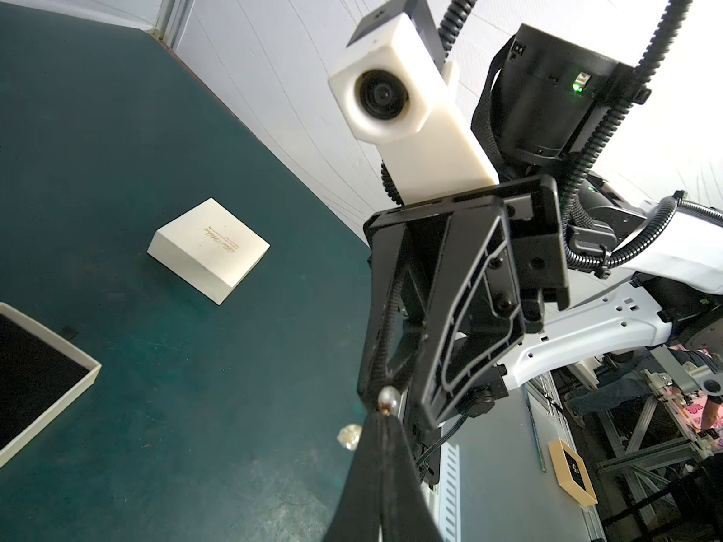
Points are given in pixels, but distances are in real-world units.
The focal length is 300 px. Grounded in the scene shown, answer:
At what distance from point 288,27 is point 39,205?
19.02 inches

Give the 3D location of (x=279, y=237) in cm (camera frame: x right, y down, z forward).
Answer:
(-12.7, -5.1, 48.9)

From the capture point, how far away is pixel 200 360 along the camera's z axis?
1.028ft

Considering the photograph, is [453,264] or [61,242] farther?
[61,242]

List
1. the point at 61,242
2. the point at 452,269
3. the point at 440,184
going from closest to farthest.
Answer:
the point at 452,269 → the point at 440,184 → the point at 61,242

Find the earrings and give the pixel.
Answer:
(387,397)

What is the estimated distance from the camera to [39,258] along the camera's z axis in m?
0.278

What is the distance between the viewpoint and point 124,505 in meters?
0.228

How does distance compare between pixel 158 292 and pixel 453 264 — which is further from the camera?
pixel 158 292

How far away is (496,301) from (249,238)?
33.7 centimetres

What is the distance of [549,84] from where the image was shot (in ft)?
0.491

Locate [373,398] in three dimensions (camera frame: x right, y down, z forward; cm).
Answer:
(0.5, 4.5, 11.6)

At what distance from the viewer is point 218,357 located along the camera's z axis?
1.069 feet

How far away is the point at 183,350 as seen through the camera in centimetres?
30.9

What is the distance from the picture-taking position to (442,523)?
1.241 ft

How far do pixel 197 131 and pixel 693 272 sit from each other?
2.220 ft

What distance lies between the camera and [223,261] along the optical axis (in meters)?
0.354

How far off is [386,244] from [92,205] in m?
0.348
